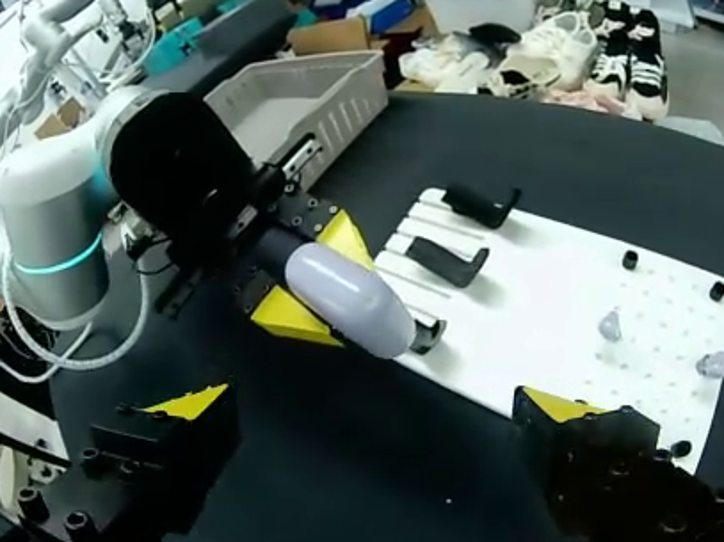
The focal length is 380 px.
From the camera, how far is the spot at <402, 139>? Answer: It's 43.1 cm away.
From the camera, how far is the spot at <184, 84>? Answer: It's 116.1 cm away.
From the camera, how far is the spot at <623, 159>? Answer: It's 29.3 cm away.
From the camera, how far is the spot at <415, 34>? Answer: It's 169.5 cm away.
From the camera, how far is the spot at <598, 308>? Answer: It's 22.8 cm away.
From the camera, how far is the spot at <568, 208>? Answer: It's 29.1 cm away.
